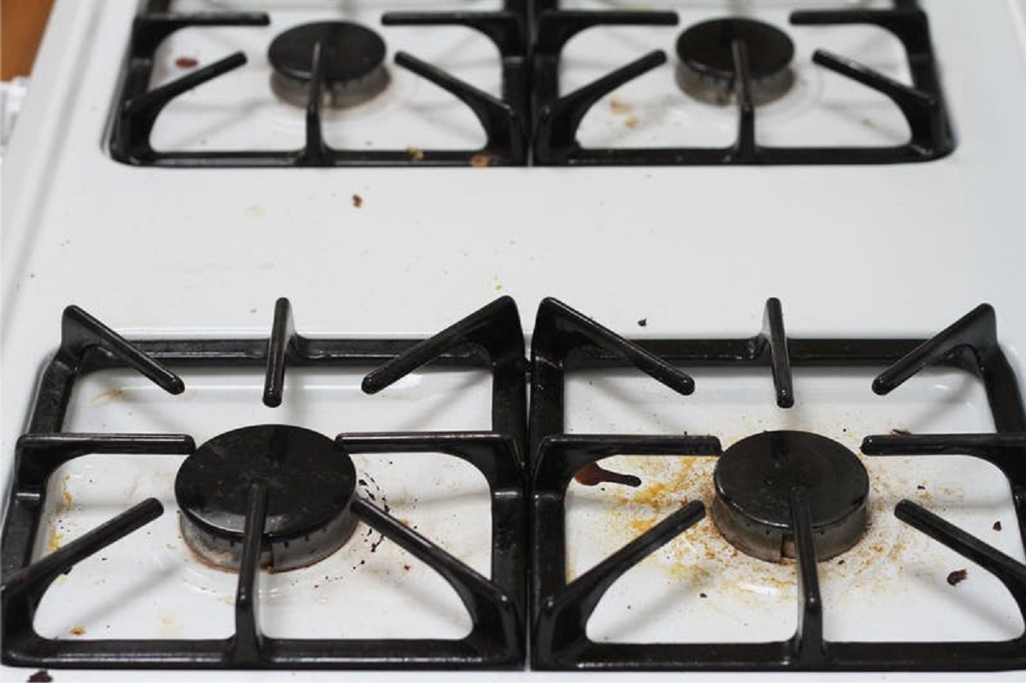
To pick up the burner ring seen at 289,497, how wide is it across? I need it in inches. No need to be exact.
roughly 4 in
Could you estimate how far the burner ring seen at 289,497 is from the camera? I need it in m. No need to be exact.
Approximately 1.36 m.
